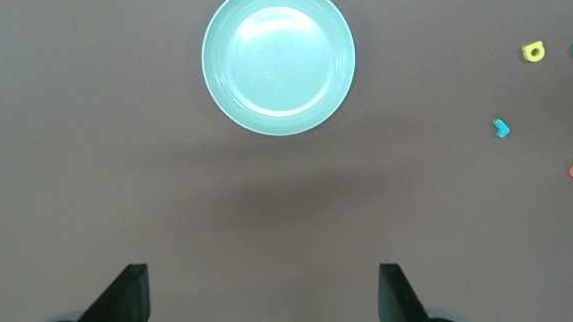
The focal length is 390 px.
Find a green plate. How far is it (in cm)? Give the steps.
Pixel: (278, 57)
Endpoints: (202, 58), (354, 58)
Size in the image = 354 - 202 = 152 px
True size: about 19.6 cm
Depth = focal length * true size / size in the image = 390 * 19.6 / 152 = 50.3 cm
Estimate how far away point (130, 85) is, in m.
0.530
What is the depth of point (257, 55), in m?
0.519
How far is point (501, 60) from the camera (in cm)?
52.8
